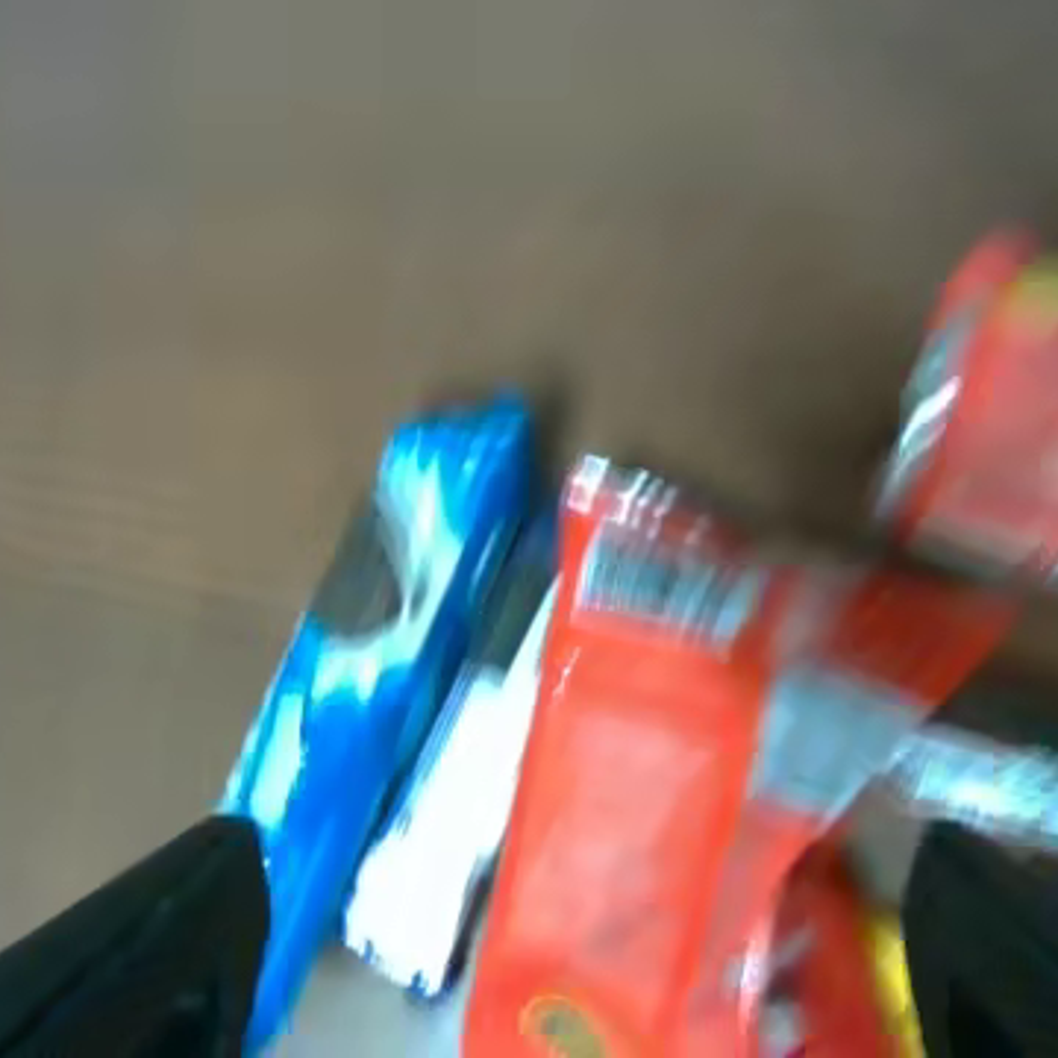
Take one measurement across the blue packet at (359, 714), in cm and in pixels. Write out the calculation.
Actual size: about 4.2 cm
Endpoints: (277, 676), (421, 743)
Size in the image = sqrt((421 - 277)^2 + (743 - 676)^2) = 159 px
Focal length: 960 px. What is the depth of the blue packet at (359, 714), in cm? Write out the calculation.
Depth = focal length * actual size / size in the image = 960 * 4.2 / 159 = 25.4 cm
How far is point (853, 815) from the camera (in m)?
0.25
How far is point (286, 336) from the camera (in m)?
0.31
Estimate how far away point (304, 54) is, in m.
0.33
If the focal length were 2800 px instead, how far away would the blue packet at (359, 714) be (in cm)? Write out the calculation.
Depth = focal length * actual size / size in the image = 2800 * 4.2 / 159 = 74.0 cm
